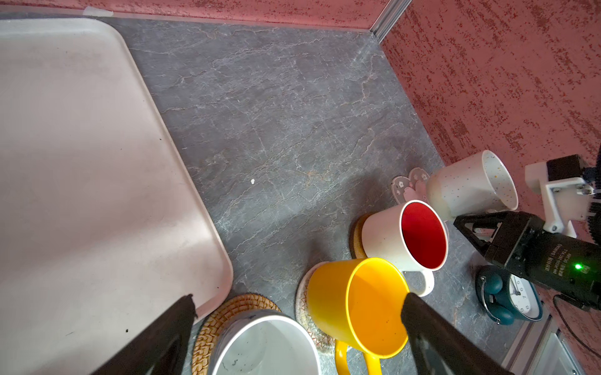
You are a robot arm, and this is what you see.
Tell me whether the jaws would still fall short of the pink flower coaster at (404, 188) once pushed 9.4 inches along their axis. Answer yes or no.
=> yes
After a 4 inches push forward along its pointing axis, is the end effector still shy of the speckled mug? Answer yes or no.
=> yes
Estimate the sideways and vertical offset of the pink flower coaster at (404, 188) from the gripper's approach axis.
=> 8.5 inches right, 4.1 inches down
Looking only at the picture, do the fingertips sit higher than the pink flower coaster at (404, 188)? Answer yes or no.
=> no
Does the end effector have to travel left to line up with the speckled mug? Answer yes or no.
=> no
